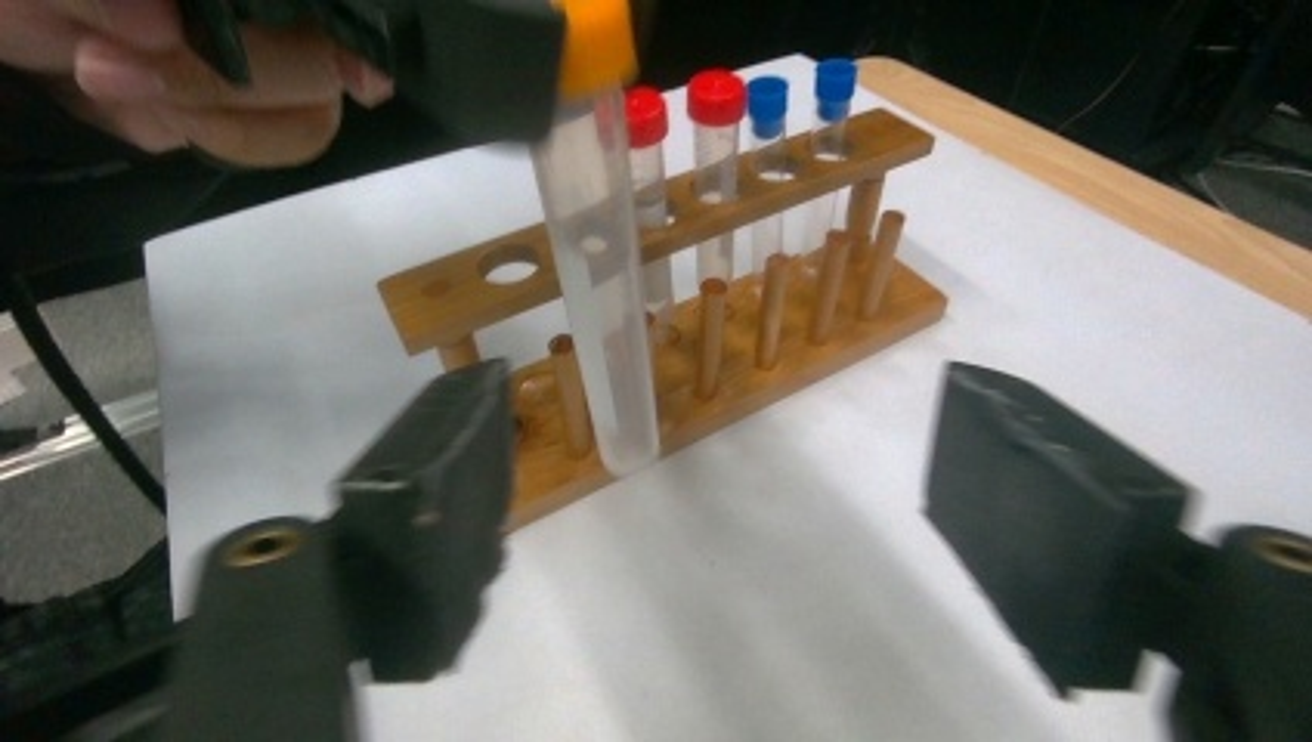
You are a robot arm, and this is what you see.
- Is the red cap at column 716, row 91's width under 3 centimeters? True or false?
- True.
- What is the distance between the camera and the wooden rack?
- 29.3 centimeters.
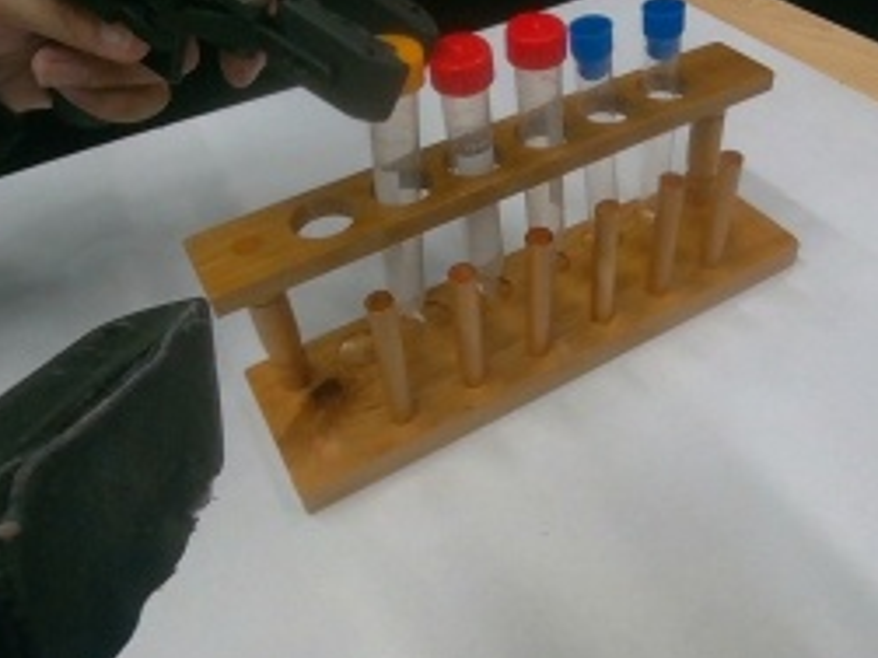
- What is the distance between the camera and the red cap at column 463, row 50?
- 24.0 centimeters.
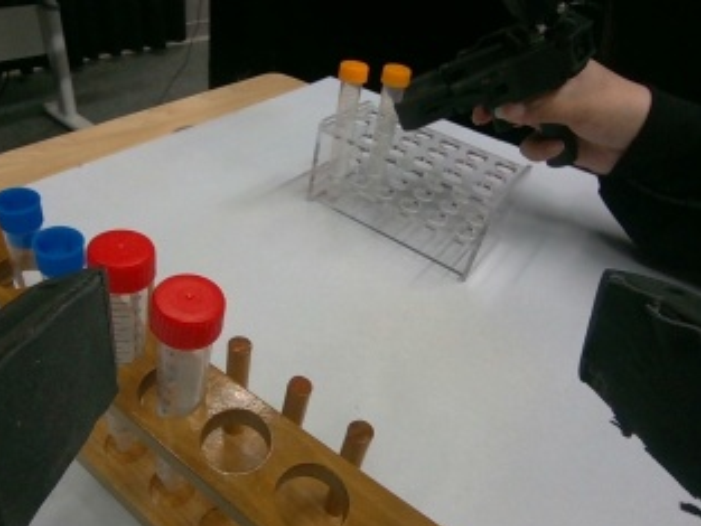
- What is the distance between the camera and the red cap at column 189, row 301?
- 13.8 centimeters.
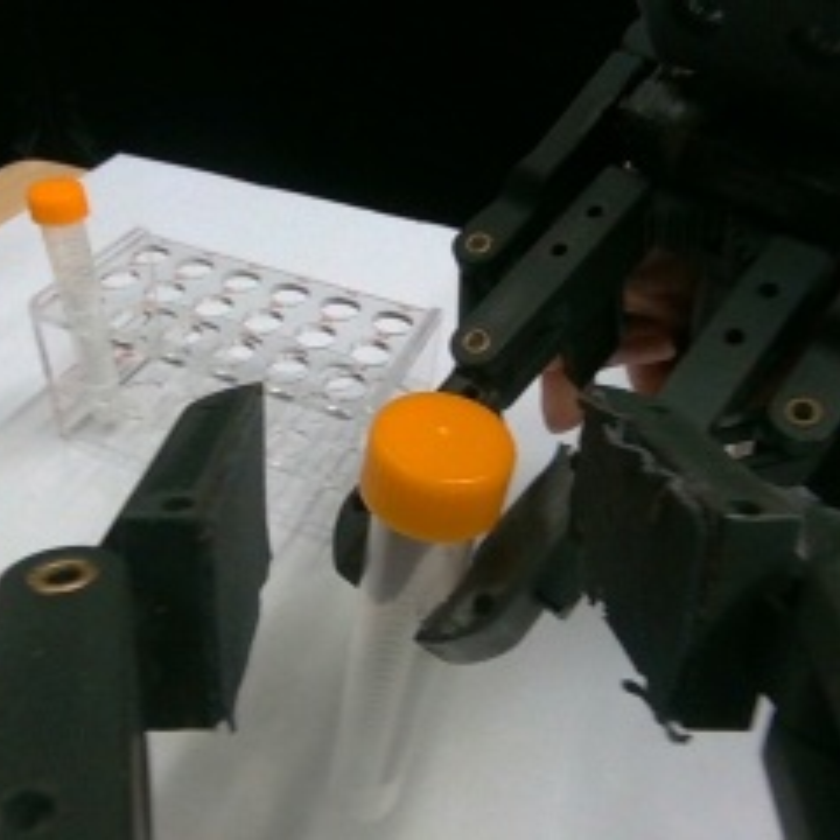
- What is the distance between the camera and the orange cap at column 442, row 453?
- 10.5 centimeters.
